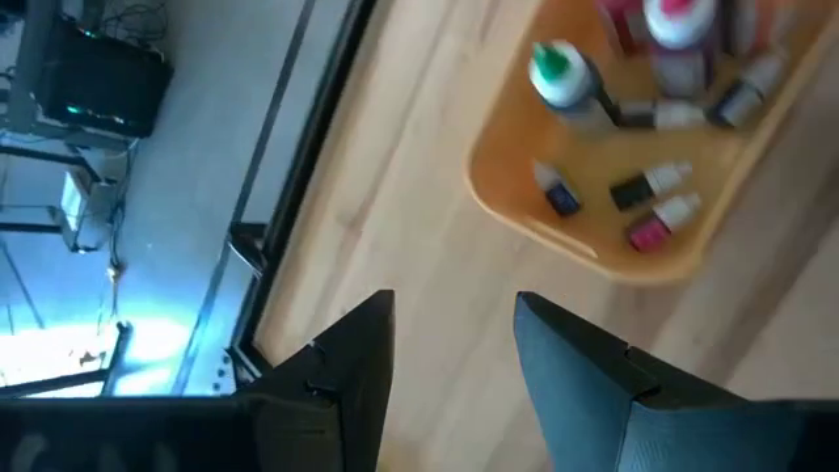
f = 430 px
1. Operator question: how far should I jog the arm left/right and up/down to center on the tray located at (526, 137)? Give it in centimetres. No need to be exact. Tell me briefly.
Just 6 centimeters right and 2 centimeters up.
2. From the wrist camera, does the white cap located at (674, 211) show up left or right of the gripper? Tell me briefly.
From what I can see, right.
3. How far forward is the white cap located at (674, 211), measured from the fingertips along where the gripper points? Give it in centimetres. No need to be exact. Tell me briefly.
16 centimeters more.
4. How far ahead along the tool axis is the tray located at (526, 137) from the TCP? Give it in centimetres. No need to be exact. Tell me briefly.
21 centimeters from the fingertips.
